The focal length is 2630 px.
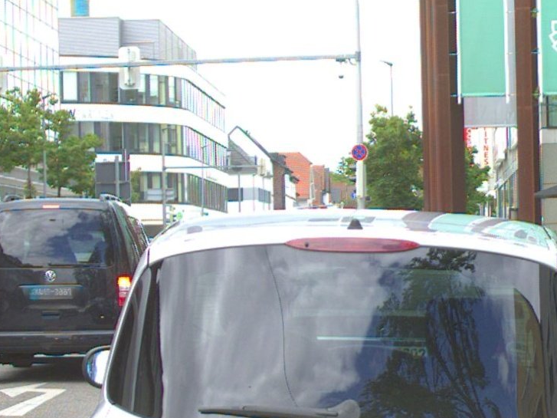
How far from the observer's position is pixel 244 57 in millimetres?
65425

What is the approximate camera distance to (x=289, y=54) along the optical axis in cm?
6546

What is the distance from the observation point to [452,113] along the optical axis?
70.6 m

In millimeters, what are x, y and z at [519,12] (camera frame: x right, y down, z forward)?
(5945, -4806, 64695)

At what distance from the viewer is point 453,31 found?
70.5 m

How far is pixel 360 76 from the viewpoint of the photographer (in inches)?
2570

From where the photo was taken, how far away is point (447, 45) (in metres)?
78.5

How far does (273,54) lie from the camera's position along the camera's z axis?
65.5 meters

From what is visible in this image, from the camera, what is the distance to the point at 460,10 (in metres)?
64.6

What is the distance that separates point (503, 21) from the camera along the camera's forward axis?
212 ft
